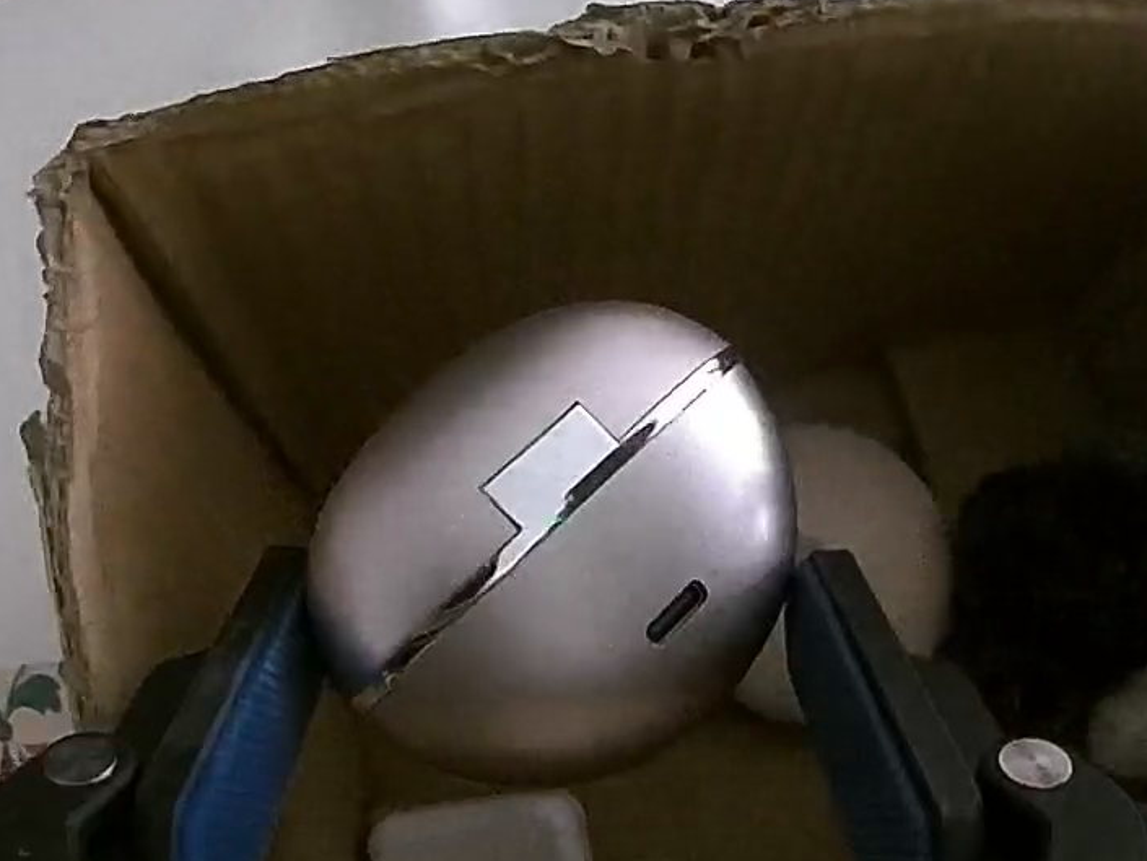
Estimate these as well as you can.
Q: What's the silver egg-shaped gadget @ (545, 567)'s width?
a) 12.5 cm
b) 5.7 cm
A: b
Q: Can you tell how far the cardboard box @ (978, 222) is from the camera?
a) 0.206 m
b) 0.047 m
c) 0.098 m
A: a
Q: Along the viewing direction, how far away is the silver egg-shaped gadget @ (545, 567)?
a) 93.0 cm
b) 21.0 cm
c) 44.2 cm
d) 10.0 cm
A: d
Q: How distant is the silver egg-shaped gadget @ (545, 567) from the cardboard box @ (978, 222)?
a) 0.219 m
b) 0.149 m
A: b
